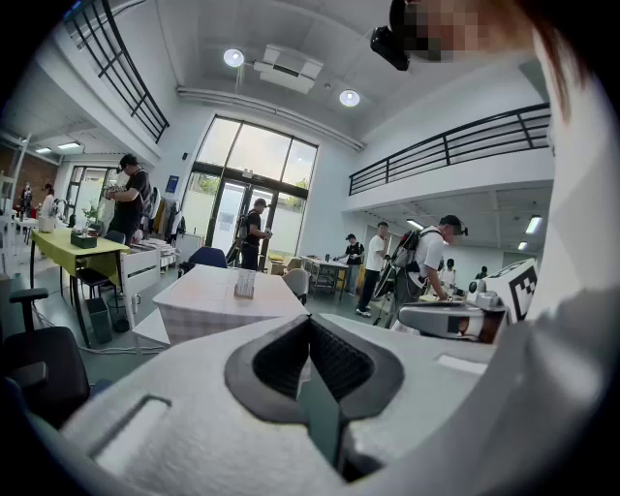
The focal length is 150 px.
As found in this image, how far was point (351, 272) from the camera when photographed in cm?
383.1

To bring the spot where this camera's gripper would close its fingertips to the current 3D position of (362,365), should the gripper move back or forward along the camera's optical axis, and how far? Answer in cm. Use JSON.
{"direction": "back", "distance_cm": 5.9}

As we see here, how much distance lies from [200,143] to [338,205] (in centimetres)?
460.6

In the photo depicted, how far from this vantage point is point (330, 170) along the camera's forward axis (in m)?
4.446

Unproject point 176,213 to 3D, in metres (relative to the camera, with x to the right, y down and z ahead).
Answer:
(-3.110, -0.721, 2.700)

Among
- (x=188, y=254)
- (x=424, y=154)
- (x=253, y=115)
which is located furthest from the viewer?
(x=253, y=115)

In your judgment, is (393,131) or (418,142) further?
(393,131)

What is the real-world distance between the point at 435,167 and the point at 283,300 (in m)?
3.611

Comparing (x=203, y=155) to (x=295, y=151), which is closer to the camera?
(x=203, y=155)

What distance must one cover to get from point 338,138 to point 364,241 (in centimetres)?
367.4

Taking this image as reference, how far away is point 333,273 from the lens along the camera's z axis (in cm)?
338.3

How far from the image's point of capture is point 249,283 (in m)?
0.730

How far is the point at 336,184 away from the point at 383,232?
8.894 ft

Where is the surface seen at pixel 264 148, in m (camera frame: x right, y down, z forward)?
(-1.362, -2.945, 3.926)

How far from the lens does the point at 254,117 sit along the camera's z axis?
335.3 centimetres

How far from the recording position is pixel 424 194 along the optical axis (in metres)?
2.300

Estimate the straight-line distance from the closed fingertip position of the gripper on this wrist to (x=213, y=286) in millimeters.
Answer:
848

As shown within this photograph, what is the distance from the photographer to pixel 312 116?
142.96 inches

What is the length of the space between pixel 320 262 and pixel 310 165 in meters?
3.302

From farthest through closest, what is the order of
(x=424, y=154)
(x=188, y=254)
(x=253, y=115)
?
1. (x=253, y=115)
2. (x=188, y=254)
3. (x=424, y=154)

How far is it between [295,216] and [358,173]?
2509 mm

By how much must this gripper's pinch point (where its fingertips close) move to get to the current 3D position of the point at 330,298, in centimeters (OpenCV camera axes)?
(47.9, 118.4, 305.4)

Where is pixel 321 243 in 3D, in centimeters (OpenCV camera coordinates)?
(36.8, -2.0, 451.0)

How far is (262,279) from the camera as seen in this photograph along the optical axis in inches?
42.67

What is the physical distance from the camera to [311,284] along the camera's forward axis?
317.0cm

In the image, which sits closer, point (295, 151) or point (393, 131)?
point (393, 131)

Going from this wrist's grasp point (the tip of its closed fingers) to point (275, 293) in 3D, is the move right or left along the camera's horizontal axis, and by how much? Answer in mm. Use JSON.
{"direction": "left", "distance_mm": 217}
